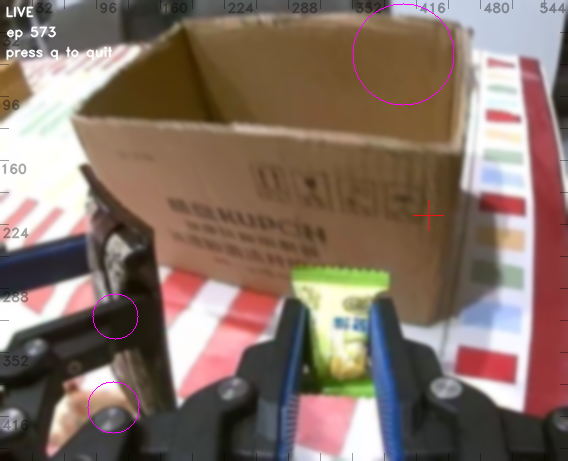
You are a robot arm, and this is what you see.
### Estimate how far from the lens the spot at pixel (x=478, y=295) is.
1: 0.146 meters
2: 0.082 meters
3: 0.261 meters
3: 0.261 meters

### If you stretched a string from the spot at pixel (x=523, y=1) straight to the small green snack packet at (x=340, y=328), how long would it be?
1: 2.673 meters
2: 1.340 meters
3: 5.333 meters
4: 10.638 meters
2: 1.340 meters

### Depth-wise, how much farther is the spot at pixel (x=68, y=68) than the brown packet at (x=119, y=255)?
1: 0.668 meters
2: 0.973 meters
1: 0.668 meters

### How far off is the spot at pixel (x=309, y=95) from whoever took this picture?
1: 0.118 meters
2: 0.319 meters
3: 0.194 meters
2: 0.319 meters

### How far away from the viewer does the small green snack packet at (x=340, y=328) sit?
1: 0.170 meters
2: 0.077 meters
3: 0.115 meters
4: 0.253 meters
3: 0.115 meters

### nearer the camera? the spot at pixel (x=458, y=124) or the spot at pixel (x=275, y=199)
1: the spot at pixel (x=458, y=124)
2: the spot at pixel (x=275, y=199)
1: the spot at pixel (x=458, y=124)

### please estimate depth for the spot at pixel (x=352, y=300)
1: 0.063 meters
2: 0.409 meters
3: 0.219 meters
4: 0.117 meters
4: 0.117 meters

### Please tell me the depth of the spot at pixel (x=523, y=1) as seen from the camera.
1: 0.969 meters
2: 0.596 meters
1: 0.969 meters

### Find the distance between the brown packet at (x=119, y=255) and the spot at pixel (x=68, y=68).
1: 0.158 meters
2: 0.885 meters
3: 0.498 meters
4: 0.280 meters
2: 0.885 meters

